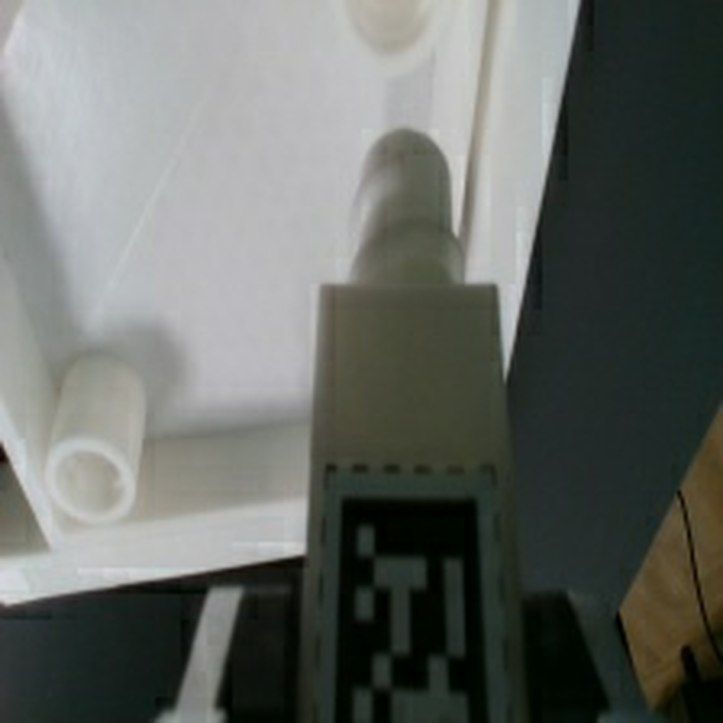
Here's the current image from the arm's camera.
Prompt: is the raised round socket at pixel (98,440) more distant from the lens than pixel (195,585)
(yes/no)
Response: no

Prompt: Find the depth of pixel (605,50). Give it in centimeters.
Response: 18.1 cm

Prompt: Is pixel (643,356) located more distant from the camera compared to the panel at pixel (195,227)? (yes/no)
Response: yes

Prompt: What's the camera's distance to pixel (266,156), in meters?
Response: 0.181 m

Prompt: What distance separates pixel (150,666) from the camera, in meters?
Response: 0.332 m

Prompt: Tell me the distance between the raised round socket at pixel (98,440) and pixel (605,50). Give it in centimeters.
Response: 20.3 cm

